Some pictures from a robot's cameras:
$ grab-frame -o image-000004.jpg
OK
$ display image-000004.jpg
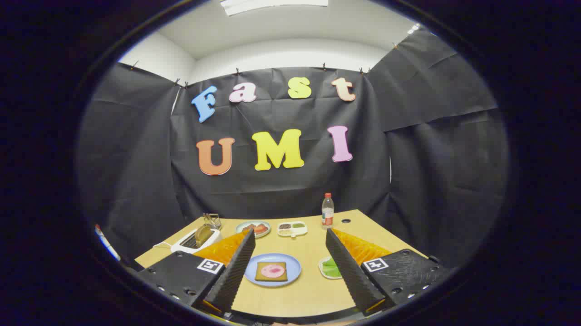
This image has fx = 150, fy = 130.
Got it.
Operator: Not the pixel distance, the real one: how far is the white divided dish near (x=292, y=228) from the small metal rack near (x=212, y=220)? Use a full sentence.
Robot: The straight-line distance between the white divided dish near (x=292, y=228) and the small metal rack near (x=212, y=220) is 45.5 centimetres.
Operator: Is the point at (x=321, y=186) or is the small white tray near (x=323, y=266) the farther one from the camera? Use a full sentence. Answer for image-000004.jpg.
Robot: As for the point at (x=321, y=186) and the small white tray near (x=323, y=266), the farther away is the point at (x=321, y=186).
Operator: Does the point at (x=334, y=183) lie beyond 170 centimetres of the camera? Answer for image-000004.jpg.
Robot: No.
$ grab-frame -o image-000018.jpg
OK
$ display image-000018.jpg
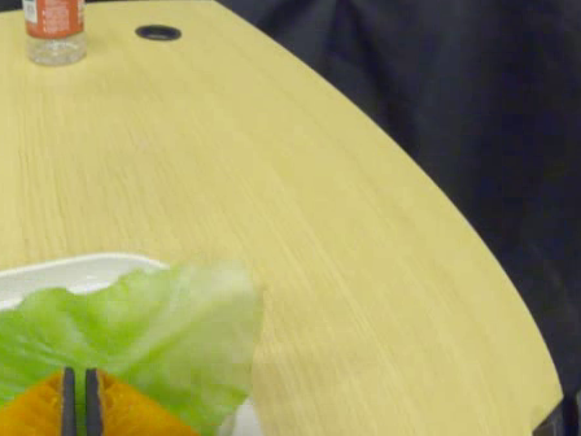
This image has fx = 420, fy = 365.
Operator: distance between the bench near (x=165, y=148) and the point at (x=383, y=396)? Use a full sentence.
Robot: Going straight from the bench near (x=165, y=148) to the point at (x=383, y=396) covers 25.1 centimetres.
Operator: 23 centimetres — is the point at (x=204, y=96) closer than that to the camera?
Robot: No.
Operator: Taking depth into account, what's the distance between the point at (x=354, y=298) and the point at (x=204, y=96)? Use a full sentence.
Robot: As the crow flies, the point at (x=354, y=298) to the point at (x=204, y=96) is 24.6 centimetres.
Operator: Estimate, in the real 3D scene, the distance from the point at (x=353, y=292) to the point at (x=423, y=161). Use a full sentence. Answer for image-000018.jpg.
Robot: From the point at (x=353, y=292) to the point at (x=423, y=161) it is 60.5 centimetres.
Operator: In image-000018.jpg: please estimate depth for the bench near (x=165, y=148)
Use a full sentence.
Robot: The camera is separated from the bench near (x=165, y=148) by 30.5 centimetres.
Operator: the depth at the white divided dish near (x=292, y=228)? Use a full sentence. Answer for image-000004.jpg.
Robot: The range from the camera to the white divided dish near (x=292, y=228) is 72.9 centimetres.
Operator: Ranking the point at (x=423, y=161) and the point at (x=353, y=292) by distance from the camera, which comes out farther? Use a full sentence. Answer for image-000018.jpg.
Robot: Comparing the point at (x=423, y=161) with the point at (x=353, y=292), the object at greater depth is the point at (x=423, y=161).
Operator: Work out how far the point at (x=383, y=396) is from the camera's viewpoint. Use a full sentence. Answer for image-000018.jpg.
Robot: The point at (x=383, y=396) sits 21.7 centimetres from the camera.
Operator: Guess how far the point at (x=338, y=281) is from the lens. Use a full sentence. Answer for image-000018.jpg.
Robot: The point at (x=338, y=281) appears at a camera distance of 26.7 centimetres.
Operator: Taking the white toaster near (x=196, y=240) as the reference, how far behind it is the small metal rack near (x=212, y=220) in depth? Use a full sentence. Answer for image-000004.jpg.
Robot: How much farther the small metal rack near (x=212, y=220) is than the white toaster near (x=196, y=240) from the camera: 33.9 centimetres.
